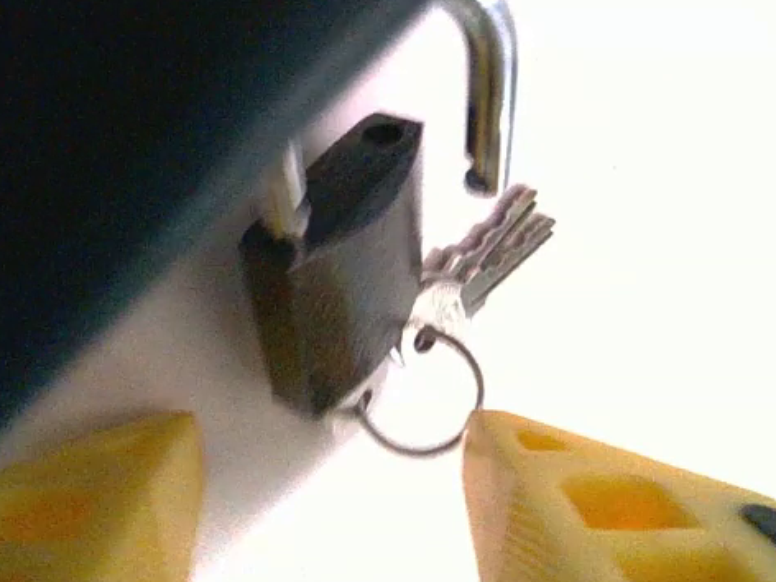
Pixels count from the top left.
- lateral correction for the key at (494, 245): 2.9 centimetres to the right
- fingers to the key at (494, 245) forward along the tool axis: 3.2 centimetres
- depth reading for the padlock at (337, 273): 7.6 centimetres
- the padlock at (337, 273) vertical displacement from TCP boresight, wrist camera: 3.2 centimetres up
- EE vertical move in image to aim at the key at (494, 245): up
